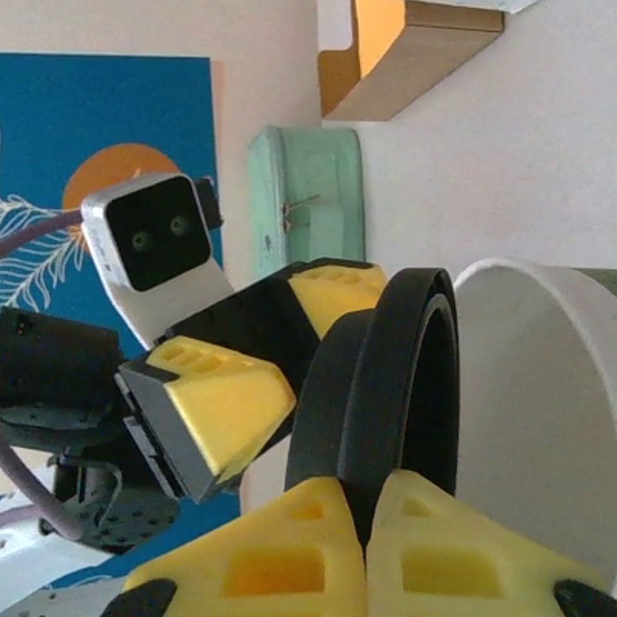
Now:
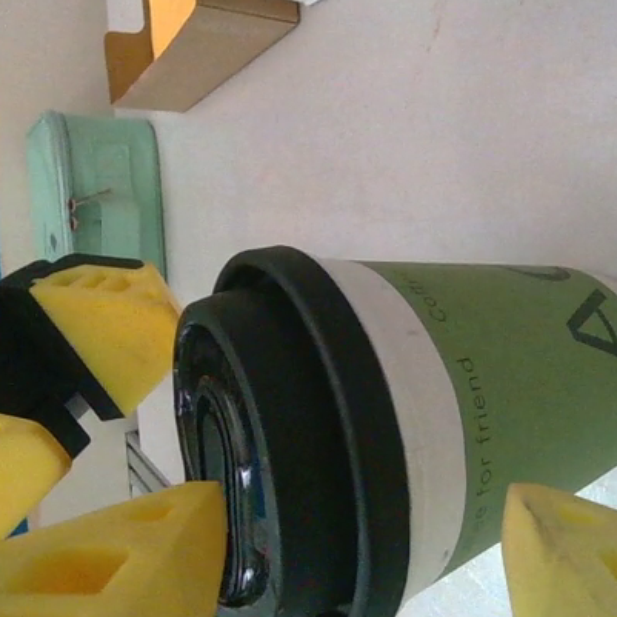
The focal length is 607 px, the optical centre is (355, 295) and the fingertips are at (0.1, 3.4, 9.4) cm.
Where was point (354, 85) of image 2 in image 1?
[562, 90]
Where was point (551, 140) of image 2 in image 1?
out of view
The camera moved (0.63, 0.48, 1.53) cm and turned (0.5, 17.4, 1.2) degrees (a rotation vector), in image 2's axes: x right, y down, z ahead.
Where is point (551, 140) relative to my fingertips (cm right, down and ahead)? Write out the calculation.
Same point in image 1: out of view, so can't triangulate
Depth by eye ≈ 20.3 cm
Right of the camera = (x - centre x) * depth / focal length = (551 - 355) * 20.3 / 607 = 6.6 cm
Down from the camera = (y - centre y) * depth / focal length = (140 - 295) * 20.3 / 607 = -5.2 cm
Offset = (right, down, depth) - fingertips = (6.6, -5.2, 20.3) - (0.1, 3.4, 9.4) = (6.5, -8.6, 10.9) cm
Between the fingers? no
